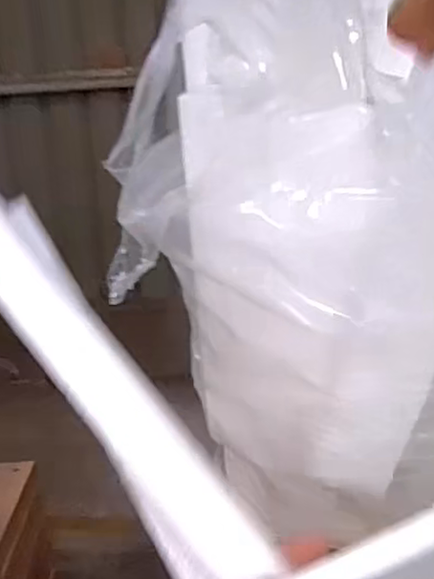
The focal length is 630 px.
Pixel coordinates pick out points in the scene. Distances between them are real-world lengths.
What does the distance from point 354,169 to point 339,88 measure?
0.137ft

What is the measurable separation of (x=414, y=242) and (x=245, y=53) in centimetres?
13.1

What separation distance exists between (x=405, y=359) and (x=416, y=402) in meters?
0.025

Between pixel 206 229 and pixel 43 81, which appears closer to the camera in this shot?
pixel 206 229

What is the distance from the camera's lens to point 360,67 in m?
0.324

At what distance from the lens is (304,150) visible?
1.024 ft

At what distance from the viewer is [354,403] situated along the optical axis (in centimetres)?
32.2

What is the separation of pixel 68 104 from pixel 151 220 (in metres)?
0.494

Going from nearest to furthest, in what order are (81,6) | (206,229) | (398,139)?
(398,139) → (206,229) → (81,6)

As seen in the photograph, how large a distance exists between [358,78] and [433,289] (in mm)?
102

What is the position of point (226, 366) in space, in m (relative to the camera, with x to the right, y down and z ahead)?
(0.005, 0.047, 0.372)

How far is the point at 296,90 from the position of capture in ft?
1.073

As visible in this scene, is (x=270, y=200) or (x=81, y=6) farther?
(x=81, y=6)

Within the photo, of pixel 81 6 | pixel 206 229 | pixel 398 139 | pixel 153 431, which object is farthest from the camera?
pixel 81 6

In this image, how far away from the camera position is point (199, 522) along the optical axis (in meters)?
0.249

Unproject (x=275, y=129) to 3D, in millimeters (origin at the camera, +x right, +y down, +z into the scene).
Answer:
(26, -70, 319)

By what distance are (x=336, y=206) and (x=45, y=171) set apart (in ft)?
1.858

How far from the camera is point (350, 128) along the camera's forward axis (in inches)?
12.15

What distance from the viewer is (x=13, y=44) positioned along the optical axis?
763mm

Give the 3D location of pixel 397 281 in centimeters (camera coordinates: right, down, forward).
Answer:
(8.1, -0.1, 30.1)

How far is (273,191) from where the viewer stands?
31.0 cm

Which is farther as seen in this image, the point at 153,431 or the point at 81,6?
the point at 81,6

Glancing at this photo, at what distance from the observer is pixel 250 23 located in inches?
14.55
